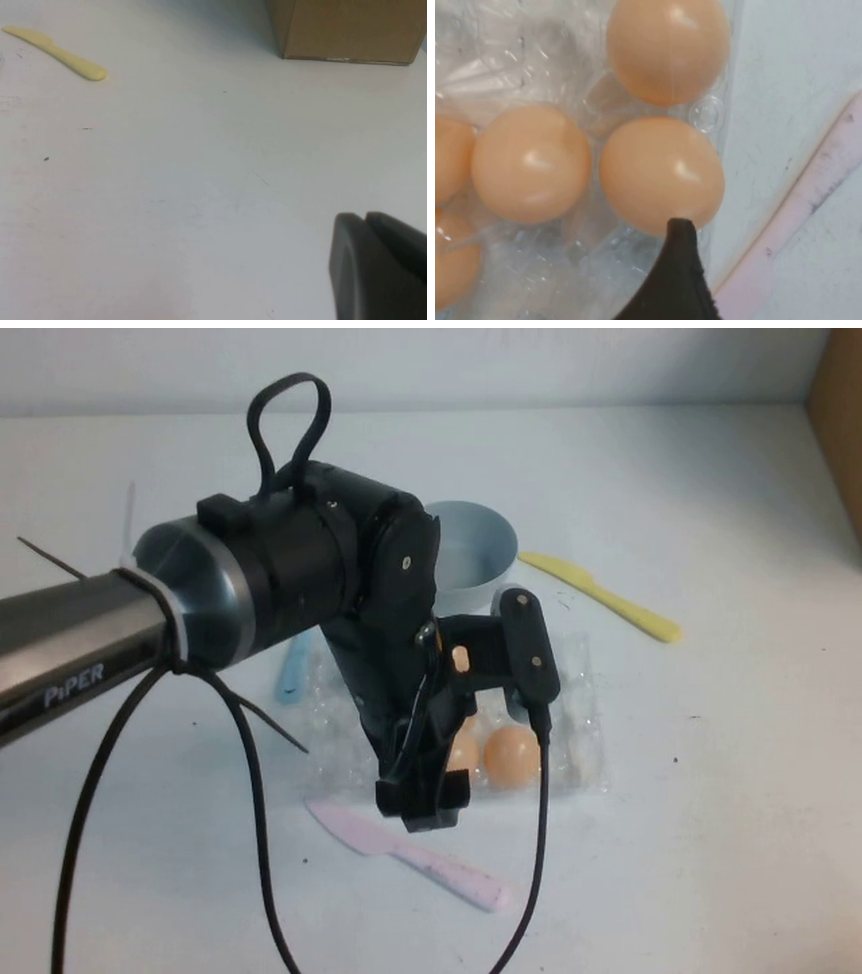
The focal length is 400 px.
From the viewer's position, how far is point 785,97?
0.588 feet

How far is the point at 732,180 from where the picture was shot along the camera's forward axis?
189 mm

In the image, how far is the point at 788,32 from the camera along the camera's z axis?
0.569 ft

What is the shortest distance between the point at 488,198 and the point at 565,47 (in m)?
0.074

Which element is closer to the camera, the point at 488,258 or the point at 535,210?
the point at 535,210

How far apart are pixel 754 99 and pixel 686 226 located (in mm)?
90

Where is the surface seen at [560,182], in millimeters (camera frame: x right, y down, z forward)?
(-32, 7, 143)

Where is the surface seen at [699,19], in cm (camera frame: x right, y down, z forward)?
(1.5, -4.4, 12.5)

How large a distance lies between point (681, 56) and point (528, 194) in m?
0.070

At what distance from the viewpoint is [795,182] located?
18.8 cm

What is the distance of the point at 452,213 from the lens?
174 millimetres

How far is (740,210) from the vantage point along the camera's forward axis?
19.2 centimetres

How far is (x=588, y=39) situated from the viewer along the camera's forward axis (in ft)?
0.577

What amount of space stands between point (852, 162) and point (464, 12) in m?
0.182

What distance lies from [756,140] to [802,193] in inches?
1.31

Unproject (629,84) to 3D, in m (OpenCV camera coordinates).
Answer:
(-0.007, -0.027, 0.140)

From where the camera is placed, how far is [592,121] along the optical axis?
18.1 cm

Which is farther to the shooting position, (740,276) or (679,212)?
(740,276)

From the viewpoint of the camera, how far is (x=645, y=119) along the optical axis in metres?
0.153

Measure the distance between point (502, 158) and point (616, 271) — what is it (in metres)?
0.094

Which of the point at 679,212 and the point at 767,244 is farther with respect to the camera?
the point at 767,244
